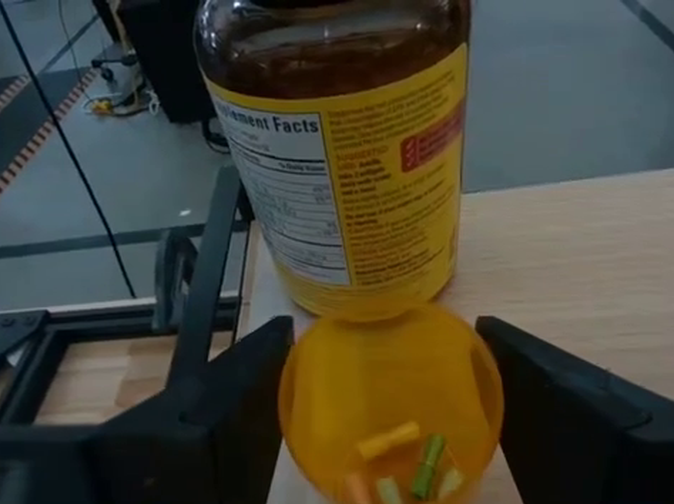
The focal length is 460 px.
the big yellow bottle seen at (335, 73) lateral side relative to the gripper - Left.
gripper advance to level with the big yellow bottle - 14 mm.
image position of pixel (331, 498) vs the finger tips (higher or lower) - Lower.
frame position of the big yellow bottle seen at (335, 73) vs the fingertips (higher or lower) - Higher.
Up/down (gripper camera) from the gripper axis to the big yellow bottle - Up.
